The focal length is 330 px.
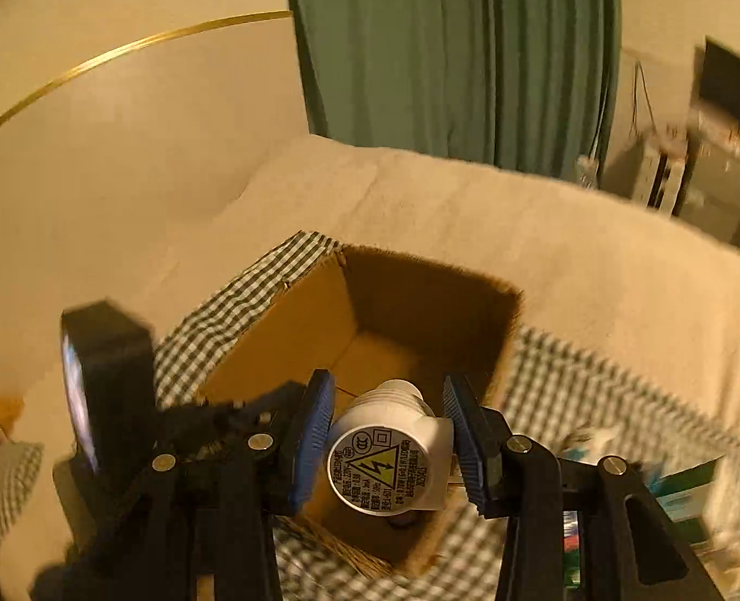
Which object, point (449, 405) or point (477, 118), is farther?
point (477, 118)

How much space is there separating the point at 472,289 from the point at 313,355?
20.1cm

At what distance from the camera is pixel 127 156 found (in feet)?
1.905

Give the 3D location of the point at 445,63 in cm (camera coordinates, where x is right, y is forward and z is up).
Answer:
(38.6, 143.1, 128.0)

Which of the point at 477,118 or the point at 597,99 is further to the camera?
the point at 477,118

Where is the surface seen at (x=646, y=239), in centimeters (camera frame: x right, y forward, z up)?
(46.1, 40.7, 10.0)

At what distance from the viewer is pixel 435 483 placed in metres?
0.094

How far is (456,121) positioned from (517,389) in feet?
6.139

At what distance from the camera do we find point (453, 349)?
1.286 feet

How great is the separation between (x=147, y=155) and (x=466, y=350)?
815 mm

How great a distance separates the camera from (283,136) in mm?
924

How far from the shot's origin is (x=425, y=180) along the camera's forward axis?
64.2 centimetres

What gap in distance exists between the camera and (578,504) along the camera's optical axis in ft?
0.196

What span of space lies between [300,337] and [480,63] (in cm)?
222.1

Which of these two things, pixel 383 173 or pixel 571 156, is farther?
pixel 571 156

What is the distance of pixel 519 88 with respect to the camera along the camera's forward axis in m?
1.732

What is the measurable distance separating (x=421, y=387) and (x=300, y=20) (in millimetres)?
1086

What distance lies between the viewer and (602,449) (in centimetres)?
25.9

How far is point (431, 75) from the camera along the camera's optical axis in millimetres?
1390

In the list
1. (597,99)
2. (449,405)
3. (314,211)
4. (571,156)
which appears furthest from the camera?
(571,156)

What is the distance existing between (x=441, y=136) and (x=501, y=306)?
5.509ft

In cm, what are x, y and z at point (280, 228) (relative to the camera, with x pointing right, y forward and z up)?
(-17.2, 61.6, 13.7)

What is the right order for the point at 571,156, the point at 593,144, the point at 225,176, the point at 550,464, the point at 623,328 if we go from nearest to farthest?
the point at 550,464 → the point at 623,328 → the point at 225,176 → the point at 593,144 → the point at 571,156
